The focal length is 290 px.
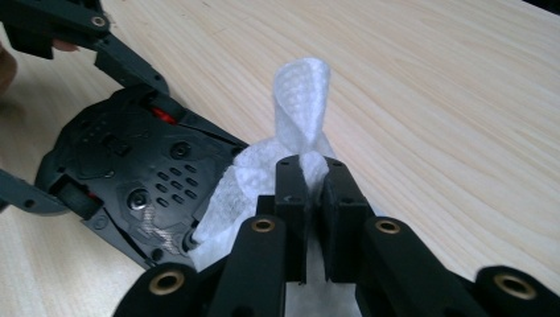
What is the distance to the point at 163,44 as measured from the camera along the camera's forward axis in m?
0.239

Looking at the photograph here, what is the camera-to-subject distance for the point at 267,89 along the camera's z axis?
0.212m

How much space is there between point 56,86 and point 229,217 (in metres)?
0.200

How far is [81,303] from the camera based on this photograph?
0.131 meters

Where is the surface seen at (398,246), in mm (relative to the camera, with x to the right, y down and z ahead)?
(25, 19, 61)

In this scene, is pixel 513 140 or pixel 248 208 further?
pixel 513 140

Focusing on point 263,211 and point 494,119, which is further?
point 494,119

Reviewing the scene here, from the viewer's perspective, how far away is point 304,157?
0.312ft

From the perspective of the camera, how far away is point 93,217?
4.84 inches

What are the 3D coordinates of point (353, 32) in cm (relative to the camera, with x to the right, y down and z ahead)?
(6.5, -11.2, 25.4)

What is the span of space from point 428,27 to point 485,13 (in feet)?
0.223

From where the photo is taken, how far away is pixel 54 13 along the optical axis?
128 millimetres

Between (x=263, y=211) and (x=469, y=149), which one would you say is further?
(x=469, y=149)

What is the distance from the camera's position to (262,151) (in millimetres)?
103

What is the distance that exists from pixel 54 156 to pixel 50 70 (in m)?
0.129

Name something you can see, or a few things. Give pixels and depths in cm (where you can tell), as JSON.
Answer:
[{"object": "wipe", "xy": [300, 99]}, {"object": "toy car", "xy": [134, 178], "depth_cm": 13.0}]

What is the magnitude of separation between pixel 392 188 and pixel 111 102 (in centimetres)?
15.9

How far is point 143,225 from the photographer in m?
0.124
